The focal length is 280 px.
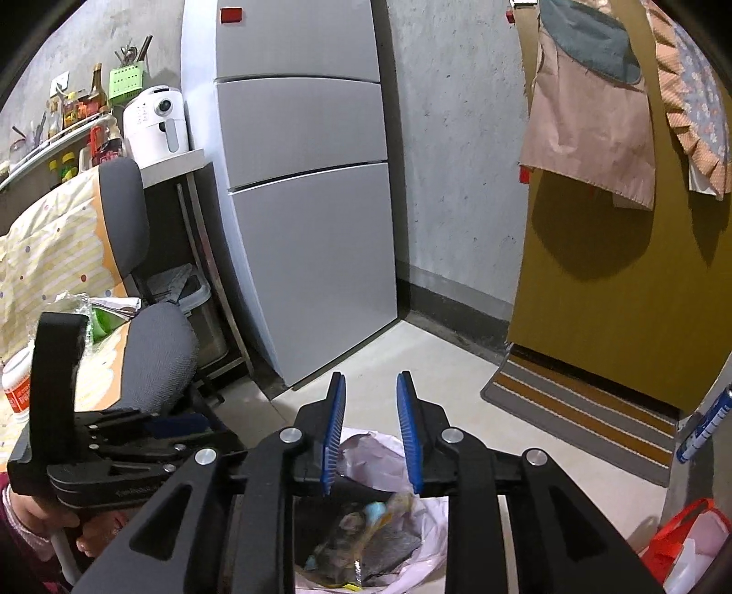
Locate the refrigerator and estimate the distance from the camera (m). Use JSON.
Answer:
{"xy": [302, 183], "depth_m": 0.627}

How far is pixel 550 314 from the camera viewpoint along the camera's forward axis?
655 mm

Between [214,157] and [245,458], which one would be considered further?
[214,157]

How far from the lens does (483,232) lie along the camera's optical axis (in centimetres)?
77.6

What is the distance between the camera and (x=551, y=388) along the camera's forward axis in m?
0.711

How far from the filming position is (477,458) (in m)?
0.066

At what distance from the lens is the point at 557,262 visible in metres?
0.582

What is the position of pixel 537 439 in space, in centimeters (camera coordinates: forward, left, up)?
(59.7, -44.7, -34.0)

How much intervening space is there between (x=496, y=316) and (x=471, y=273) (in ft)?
0.538

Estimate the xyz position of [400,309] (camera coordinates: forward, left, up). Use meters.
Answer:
(1.141, -0.127, 0.010)

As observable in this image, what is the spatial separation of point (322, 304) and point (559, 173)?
682 mm

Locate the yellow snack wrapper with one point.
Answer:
(353, 587)

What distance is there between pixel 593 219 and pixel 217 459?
0.727m

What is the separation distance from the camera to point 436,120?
691 millimetres

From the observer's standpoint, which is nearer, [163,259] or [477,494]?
[477,494]

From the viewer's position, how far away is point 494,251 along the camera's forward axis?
77.5 cm

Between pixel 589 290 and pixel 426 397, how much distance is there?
1.777ft

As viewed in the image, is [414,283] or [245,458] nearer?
[245,458]

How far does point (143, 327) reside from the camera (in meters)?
0.352
